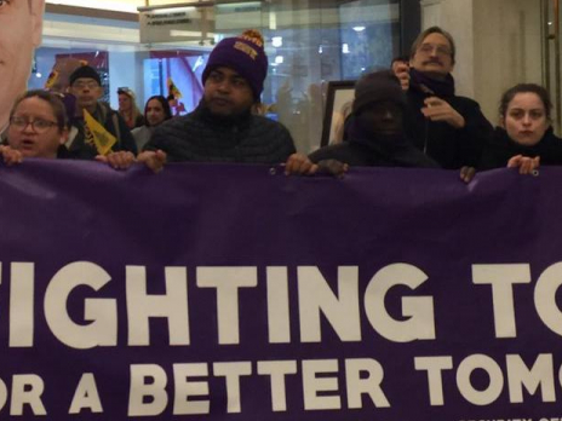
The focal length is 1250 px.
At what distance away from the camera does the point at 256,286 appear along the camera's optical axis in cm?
359

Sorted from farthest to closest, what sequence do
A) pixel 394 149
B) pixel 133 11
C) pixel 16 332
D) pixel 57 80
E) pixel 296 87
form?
pixel 133 11
pixel 296 87
pixel 57 80
pixel 394 149
pixel 16 332

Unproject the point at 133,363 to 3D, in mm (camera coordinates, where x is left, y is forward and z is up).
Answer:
(407, 3437, -424)

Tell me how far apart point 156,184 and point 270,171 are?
1.13ft

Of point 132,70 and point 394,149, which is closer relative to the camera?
point 394,149

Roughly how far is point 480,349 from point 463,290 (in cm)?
18

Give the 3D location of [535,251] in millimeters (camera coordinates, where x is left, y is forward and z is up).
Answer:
(-762, 3826, -123)

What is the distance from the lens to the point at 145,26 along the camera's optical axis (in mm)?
14438

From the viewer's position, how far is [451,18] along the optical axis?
29.5 ft

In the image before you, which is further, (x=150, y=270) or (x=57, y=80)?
(x=57, y=80)

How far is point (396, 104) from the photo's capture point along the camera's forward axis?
3.95 meters

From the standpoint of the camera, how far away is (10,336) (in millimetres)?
3335

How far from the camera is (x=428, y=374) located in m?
3.67

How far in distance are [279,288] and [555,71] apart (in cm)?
567

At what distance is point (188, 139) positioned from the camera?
388cm

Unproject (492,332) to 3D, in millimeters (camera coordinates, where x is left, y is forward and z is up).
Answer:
(-621, 3747, -360)

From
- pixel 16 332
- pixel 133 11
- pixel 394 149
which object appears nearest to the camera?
pixel 16 332

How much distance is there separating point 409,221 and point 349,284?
0.27 metres

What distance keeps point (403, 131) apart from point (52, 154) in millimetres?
1097

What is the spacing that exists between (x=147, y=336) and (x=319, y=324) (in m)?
0.51

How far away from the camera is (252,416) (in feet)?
11.5

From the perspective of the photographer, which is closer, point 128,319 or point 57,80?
point 128,319

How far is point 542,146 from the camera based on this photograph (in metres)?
4.33
